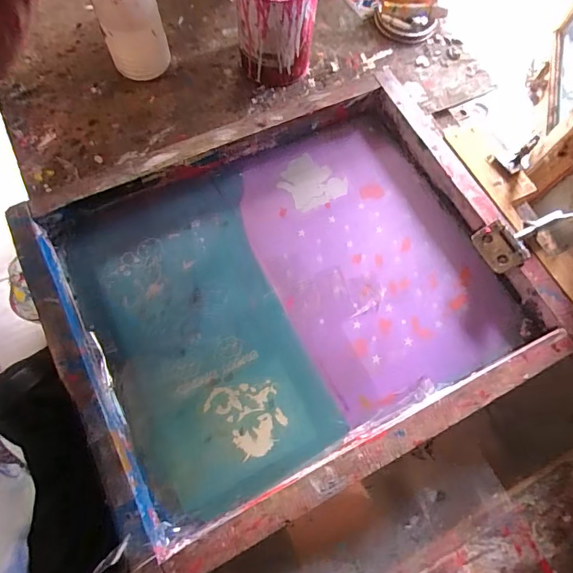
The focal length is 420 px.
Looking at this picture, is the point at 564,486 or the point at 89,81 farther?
the point at 89,81

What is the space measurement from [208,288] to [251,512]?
0.839 ft

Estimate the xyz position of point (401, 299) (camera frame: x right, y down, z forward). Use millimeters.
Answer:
(146, 17, 536)

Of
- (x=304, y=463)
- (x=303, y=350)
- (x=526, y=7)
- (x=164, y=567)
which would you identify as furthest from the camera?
(x=526, y=7)

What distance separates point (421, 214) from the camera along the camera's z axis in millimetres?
584

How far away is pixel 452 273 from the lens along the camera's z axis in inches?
21.71

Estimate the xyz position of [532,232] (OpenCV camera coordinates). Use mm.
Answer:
(308, -67, 525)

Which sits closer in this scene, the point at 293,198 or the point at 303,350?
the point at 303,350

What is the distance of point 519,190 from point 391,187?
0.166 metres

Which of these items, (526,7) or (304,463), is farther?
(526,7)

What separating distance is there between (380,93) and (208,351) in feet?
1.431

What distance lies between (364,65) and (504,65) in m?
0.877

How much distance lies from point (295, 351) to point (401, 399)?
0.135 m

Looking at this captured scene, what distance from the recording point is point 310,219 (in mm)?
572

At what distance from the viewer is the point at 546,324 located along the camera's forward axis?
0.505m

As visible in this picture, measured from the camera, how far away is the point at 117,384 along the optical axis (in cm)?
48.2

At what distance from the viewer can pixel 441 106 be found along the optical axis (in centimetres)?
65.6

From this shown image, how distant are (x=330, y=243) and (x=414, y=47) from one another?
39.3 centimetres

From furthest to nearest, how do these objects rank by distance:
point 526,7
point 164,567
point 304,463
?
point 526,7 → point 304,463 → point 164,567

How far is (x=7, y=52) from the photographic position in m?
0.206

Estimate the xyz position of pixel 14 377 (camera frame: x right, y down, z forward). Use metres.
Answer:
(-0.310, 0.103, 0.483)

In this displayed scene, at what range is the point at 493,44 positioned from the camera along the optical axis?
1.224m

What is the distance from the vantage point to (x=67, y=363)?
0.449 meters
